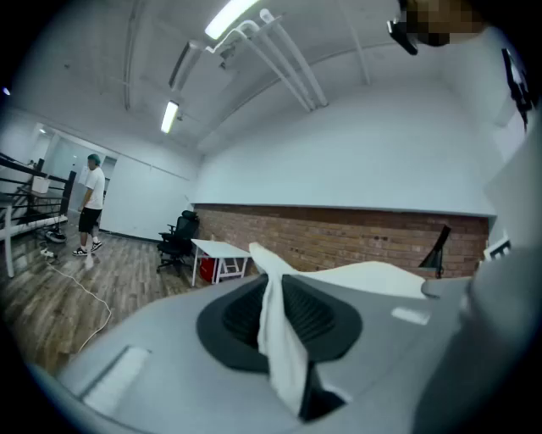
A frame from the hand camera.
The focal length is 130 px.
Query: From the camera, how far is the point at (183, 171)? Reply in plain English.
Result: Along the camera's viewing axis, the point at (183, 171) is 3.38 m out.
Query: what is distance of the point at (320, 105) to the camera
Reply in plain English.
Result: From the lens, the point at (320, 105) is about 1.36 m away.
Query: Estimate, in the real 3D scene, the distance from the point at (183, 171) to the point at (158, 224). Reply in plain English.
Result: From the point at (183, 171) to the point at (158, 224) it is 1.74 m.
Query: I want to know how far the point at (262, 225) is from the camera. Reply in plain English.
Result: Looking through the camera, the point at (262, 225) is about 1.69 m away.
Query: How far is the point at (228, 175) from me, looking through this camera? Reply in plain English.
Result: In camera coordinates, the point at (228, 175) has a depth of 2.36 m.
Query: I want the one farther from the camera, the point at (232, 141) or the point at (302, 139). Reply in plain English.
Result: Comparing the point at (232, 141) with the point at (302, 139), the object at greater depth is the point at (232, 141).
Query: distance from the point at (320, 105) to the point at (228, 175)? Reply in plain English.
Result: Between the point at (320, 105) and the point at (228, 175), the distance is 1.95 m.
